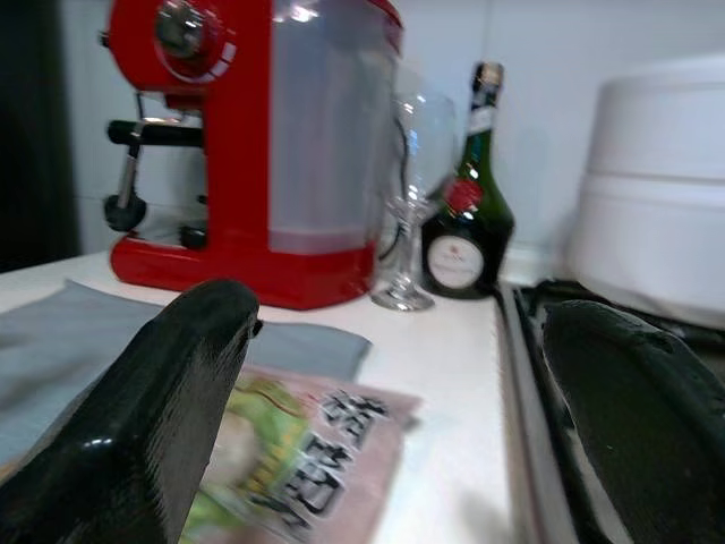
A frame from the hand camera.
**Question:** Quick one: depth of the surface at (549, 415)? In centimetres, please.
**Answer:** 24.2

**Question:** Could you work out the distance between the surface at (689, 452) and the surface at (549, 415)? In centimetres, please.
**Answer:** 19.6

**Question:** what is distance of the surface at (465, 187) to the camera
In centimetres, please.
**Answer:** 46.3

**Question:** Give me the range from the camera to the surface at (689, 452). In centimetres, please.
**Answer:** 6.2

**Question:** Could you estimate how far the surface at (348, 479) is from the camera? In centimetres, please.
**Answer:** 18.1

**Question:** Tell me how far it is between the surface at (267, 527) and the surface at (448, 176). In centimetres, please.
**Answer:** 40.3

